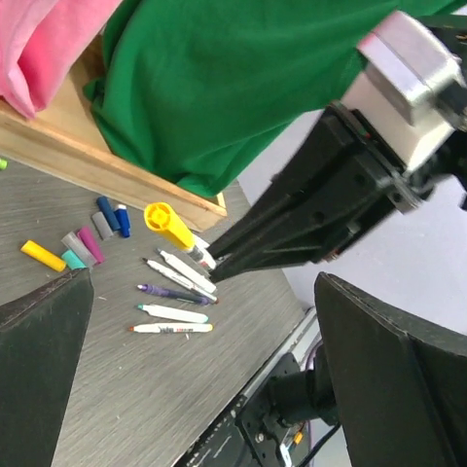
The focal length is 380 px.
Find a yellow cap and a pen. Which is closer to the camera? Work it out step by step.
Yellow cap: at (161, 219), depth: about 16.3 cm
Pen: at (160, 268), depth: about 46.6 cm
Comparison: 16.3 < 46.6
Answer: yellow cap
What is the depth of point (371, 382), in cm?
9.8
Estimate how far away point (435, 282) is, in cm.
67.4
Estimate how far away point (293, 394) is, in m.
0.495
